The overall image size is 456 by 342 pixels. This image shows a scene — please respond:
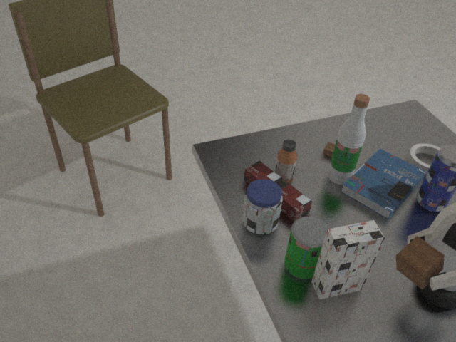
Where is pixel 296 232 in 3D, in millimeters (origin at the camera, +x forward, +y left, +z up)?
(831, -126, -114)

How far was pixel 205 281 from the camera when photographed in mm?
1817

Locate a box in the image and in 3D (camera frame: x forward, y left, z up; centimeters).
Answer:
[291, 196], at (99.8, -14.0, -5.6)

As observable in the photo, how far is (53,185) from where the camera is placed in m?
2.17

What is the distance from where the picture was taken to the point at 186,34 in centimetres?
338.0

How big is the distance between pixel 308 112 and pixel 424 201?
173.0 centimetres

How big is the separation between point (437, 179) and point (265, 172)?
1.231ft

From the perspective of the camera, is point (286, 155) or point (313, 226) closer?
point (313, 226)

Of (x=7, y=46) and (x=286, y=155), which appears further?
(x=7, y=46)

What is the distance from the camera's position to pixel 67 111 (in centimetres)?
184.9

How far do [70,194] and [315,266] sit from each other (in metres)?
1.58

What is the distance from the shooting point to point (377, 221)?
1007 millimetres

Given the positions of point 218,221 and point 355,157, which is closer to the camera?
point 355,157

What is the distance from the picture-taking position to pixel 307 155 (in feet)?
3.81

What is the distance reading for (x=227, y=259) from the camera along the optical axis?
190.0 cm

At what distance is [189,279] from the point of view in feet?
5.97

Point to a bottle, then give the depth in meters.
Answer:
(286, 160), 1.027 meters

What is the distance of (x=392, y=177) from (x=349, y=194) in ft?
0.39

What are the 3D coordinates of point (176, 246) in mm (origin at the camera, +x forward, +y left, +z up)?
(1938, 223, -328)
